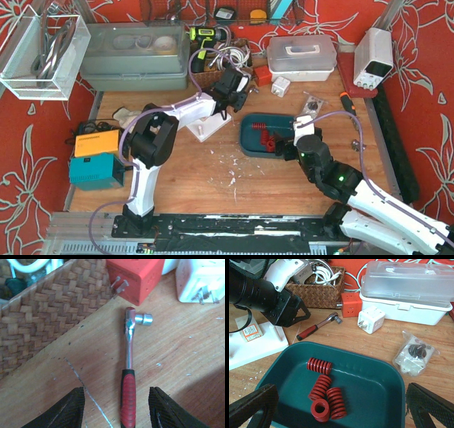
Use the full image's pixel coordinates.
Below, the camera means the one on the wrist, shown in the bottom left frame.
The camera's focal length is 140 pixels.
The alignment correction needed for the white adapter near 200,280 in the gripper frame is 10 centimeters to the right and 7 centimeters up.
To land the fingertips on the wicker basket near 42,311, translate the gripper 8 centimeters to the left, 4 centimeters up and 7 centimeters forward.
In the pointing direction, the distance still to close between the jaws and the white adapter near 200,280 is 11 centimeters.
